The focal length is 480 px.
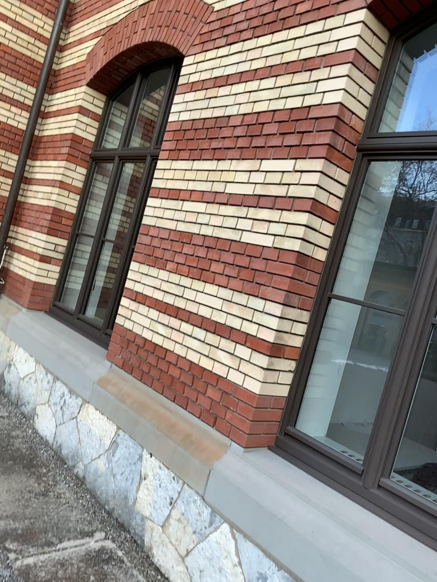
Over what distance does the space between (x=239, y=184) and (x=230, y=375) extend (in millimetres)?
1131

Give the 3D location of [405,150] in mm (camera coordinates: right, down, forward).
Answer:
(974, -701, 2514)

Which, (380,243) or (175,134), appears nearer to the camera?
(175,134)

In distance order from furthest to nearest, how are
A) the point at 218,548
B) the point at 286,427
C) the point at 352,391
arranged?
the point at 352,391
the point at 286,427
the point at 218,548

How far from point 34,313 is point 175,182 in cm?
232

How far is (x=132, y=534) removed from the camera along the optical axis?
289 centimetres

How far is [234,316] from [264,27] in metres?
1.79

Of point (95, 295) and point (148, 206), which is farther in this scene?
point (95, 295)

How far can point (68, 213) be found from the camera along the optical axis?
4.95 m

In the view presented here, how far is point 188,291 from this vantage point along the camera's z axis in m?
3.05

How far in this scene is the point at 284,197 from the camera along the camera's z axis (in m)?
2.68

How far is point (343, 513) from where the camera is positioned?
2.07 metres

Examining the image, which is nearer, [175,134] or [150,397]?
[150,397]

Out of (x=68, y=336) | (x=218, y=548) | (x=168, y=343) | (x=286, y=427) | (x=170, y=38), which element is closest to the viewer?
(x=218, y=548)

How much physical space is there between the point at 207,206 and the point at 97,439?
1.77 meters

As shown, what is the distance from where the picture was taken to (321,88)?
260cm

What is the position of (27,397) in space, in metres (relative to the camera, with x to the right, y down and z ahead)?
(-1.73, 1.03, 4.39)

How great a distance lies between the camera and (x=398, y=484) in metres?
2.17

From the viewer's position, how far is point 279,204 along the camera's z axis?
2.69 m

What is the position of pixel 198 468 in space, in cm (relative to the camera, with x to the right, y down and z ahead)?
(-11, 99, 259)

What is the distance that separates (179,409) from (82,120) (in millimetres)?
3408

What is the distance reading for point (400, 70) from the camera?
114 inches

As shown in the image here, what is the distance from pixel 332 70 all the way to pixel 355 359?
2.66m
